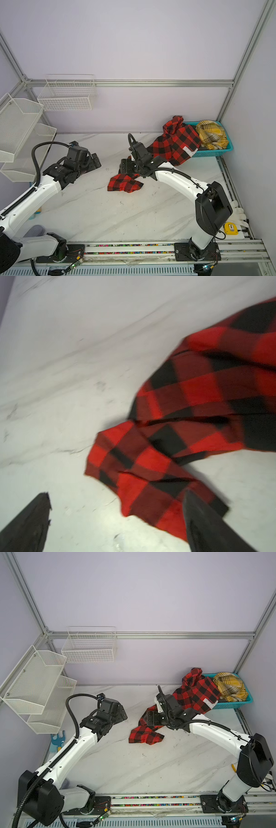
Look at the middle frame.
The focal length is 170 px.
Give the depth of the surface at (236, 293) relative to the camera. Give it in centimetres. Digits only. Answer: 25.4
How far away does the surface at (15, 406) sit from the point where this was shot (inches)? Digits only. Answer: 14.3
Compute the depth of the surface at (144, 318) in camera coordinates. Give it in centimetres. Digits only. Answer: 29.2
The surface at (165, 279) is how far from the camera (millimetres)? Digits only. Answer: 290
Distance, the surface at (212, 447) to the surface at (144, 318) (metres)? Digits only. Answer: 0.224
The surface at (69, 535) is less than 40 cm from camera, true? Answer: yes
